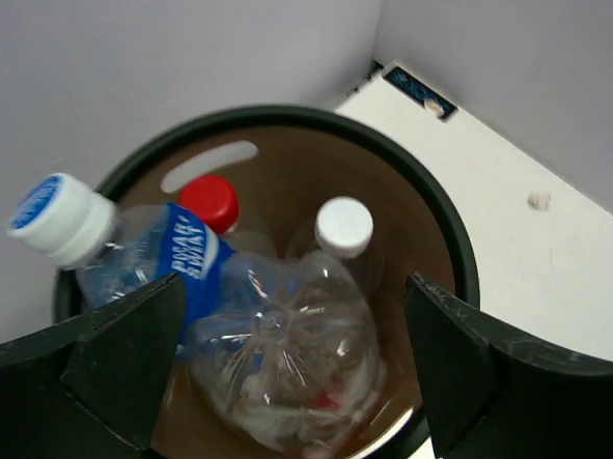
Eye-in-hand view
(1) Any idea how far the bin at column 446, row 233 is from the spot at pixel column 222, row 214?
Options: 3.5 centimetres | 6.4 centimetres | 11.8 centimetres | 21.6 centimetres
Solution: 11.8 centimetres
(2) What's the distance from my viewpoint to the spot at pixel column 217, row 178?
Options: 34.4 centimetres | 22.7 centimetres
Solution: 22.7 centimetres
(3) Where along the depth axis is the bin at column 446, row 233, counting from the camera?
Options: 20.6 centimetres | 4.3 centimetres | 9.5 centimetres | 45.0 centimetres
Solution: 20.6 centimetres
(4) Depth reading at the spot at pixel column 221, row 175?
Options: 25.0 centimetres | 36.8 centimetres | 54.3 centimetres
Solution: 25.0 centimetres
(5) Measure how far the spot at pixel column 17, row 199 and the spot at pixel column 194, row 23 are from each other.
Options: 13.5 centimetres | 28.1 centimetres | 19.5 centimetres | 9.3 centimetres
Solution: 19.5 centimetres
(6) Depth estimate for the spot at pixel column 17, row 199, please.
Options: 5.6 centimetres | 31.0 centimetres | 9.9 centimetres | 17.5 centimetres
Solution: 31.0 centimetres
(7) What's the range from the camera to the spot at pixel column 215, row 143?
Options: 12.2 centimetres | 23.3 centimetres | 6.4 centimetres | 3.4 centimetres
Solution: 23.3 centimetres
